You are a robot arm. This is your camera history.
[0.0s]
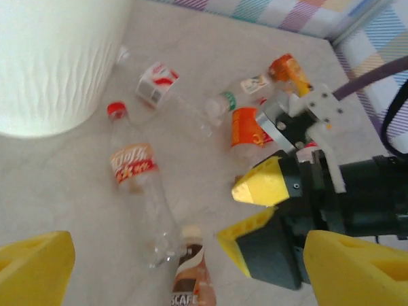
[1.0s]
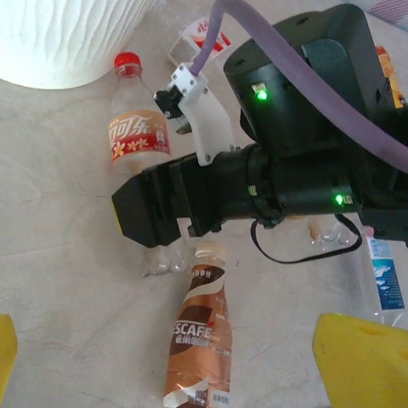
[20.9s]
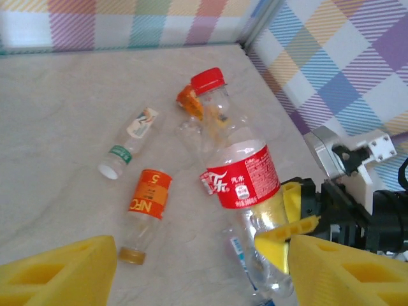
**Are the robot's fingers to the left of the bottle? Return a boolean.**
True

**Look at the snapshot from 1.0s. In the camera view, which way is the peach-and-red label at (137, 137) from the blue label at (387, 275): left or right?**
left

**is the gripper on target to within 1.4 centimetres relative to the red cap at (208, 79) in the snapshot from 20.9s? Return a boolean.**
False

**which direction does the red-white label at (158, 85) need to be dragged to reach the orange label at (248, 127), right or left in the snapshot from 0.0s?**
right

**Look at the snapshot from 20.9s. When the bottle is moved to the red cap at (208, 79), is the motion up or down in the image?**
up

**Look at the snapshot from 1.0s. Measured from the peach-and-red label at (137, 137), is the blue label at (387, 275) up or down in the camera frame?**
down

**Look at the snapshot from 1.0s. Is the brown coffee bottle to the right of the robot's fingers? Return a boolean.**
True

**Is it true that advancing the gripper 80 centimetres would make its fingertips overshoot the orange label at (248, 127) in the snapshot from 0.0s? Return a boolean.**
True

